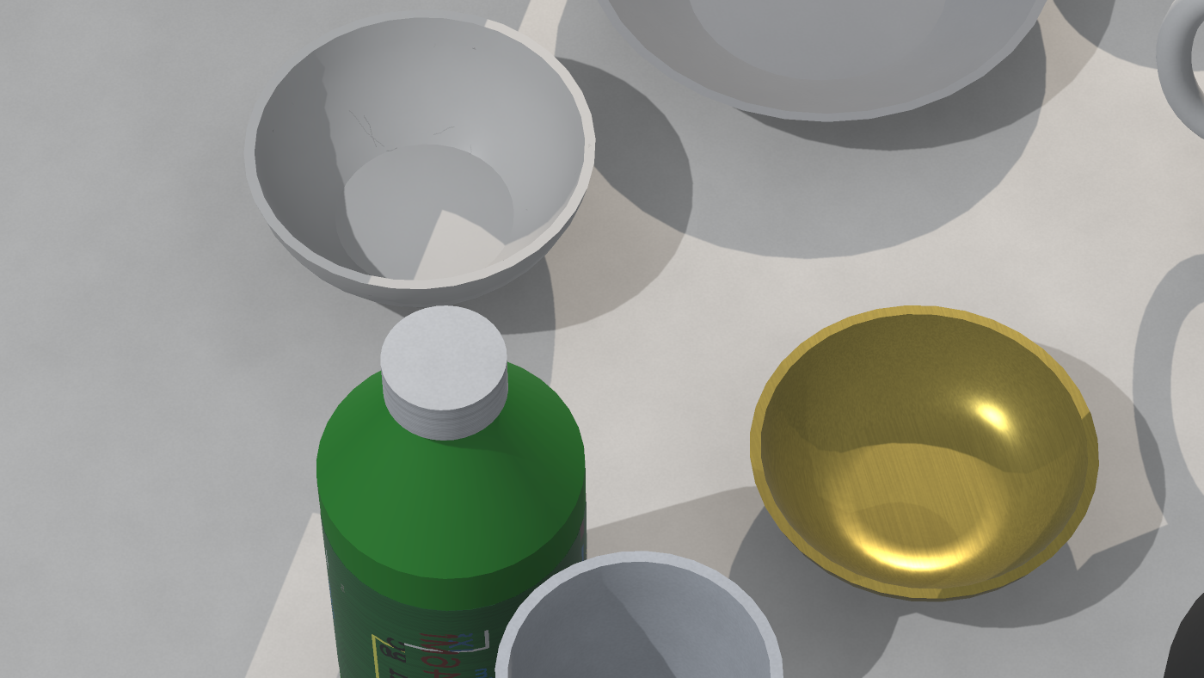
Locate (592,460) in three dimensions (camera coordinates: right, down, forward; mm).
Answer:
(-3, 34, 1080)

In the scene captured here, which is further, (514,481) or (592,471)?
(592,471)

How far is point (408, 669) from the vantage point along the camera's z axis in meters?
0.976

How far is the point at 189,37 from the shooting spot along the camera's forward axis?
116.6 cm

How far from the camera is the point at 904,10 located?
3.825 ft

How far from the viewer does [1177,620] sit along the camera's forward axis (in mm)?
1050

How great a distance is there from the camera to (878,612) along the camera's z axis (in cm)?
105.2

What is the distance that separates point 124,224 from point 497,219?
0.109 m

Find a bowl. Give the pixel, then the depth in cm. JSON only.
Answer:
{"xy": [924, 453], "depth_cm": 107.6}

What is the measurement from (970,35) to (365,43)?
180mm

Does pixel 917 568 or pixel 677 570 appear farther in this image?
pixel 917 568

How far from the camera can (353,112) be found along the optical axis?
1.132m

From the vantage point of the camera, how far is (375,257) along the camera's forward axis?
3.657 ft

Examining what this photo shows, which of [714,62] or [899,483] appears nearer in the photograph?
[899,483]

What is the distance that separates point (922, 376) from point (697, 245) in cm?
8.2

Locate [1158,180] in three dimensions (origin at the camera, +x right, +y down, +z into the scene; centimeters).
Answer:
(16.3, -4.7, 113.4)

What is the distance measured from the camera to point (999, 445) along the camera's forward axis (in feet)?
3.530

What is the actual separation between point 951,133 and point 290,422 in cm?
21.6
